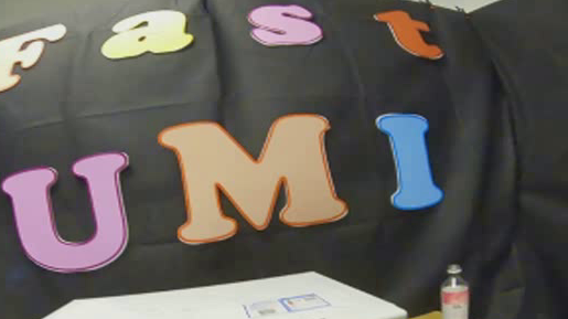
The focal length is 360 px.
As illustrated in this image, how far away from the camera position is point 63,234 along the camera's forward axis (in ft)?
1.961

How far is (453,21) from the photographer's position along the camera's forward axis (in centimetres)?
87.7

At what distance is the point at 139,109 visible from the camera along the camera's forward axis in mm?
684

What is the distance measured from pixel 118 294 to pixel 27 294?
221 millimetres

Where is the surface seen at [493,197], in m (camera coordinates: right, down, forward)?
(0.570, 0.078, 0.836)

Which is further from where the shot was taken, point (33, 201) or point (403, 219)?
point (403, 219)

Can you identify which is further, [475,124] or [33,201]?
[475,124]

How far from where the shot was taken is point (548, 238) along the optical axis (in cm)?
70.5

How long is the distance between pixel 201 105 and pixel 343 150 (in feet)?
1.054

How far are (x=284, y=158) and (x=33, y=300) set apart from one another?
0.645 meters

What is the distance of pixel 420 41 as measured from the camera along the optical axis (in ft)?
2.916

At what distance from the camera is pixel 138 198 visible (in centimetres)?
64.9

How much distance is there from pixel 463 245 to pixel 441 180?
0.638ft

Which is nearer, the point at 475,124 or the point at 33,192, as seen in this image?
the point at 33,192

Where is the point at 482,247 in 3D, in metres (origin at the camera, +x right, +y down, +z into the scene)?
(0.537, 0.230, 0.809)

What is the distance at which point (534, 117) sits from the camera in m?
0.737

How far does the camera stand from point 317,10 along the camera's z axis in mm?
835

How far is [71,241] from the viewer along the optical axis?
0.599 m

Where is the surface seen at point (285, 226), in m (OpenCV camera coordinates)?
(0.003, 0.156, 0.711)

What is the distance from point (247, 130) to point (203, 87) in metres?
0.142

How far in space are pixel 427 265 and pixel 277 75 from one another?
607 millimetres
